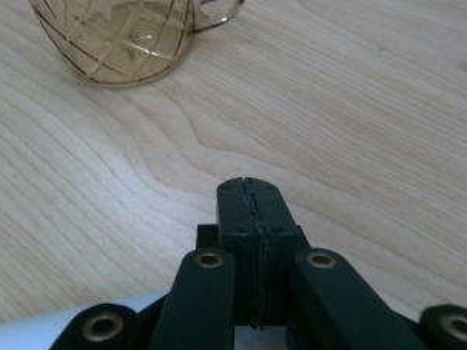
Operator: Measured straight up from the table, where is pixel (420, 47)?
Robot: 0.0 centimetres
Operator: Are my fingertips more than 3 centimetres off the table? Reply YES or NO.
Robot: NO
